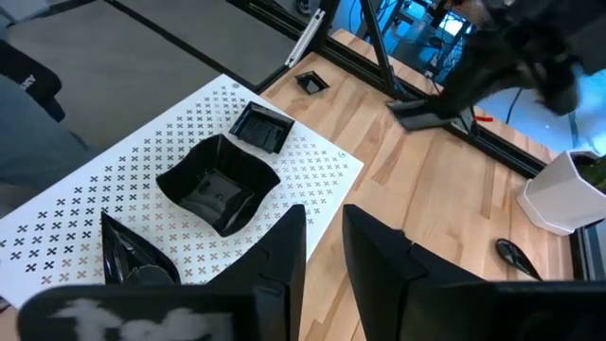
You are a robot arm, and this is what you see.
<question>How far is the surface at (x=479, y=14) to the surface at (x=485, y=183)?</question>
<answer>517 mm</answer>
<question>Estimate the camera's range to the surface at (x=166, y=42).</question>
<answer>2038 mm</answer>
<question>Relative to the camera, is the surface at (x=479, y=14) nearer than the surface at (x=60, y=314)? Write 1 for yes and 0 for no.</question>
<answer>0</answer>
<question>what depth is the surface at (x=317, y=221) at</question>
<answer>331 mm</answer>
